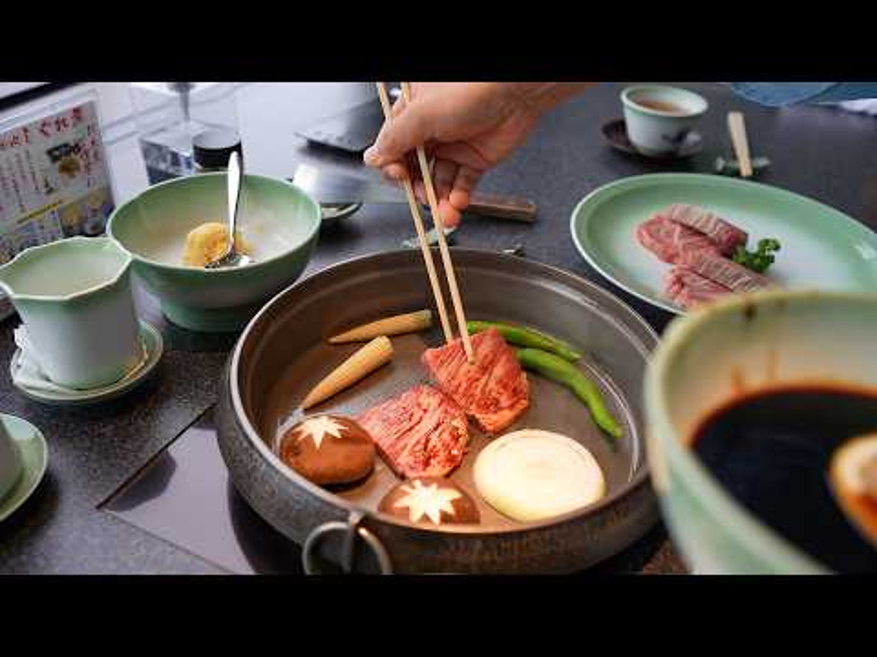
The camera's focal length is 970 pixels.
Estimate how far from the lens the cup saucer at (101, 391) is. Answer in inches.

22.8 inches

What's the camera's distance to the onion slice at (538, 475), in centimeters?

56.1 centimeters

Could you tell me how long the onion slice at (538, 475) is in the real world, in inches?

3.0 inches

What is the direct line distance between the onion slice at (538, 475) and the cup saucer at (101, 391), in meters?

0.263 meters

